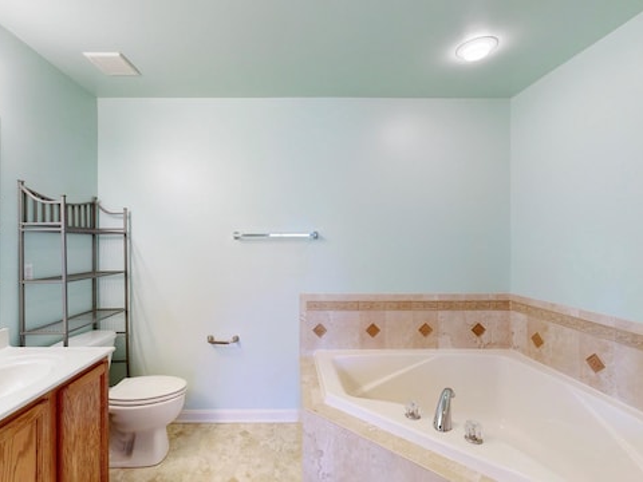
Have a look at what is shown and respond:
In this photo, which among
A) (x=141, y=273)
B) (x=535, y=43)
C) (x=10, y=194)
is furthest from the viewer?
(x=141, y=273)

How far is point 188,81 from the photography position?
1946 millimetres

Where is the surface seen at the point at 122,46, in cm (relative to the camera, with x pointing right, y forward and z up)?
(-105, 158, 102)

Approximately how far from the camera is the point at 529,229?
7.34 feet

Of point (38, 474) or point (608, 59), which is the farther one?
point (608, 59)

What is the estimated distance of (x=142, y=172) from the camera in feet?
7.07

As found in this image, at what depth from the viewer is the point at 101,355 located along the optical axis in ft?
4.61

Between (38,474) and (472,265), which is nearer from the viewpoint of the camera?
(38,474)

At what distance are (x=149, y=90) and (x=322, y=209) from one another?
142 centimetres

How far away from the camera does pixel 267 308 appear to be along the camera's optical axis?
2.26 m

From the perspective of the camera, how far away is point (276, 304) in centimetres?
227

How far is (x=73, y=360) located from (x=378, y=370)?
1743 millimetres

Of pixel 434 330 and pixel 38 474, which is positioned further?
pixel 434 330

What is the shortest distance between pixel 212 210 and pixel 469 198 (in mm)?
1830

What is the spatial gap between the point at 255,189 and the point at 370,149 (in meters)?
0.87

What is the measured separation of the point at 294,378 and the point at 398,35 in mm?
2192

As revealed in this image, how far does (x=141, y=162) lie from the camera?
2.16m

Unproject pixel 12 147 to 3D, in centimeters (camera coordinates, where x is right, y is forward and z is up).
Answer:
(-156, 147, 47)

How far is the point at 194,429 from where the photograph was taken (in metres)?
2.12

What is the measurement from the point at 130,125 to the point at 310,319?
188 cm

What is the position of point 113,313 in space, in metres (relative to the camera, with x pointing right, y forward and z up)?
(-1.43, 2.05, -0.50)

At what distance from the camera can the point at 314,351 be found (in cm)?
227

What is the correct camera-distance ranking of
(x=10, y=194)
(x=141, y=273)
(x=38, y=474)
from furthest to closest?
(x=141, y=273) → (x=10, y=194) → (x=38, y=474)
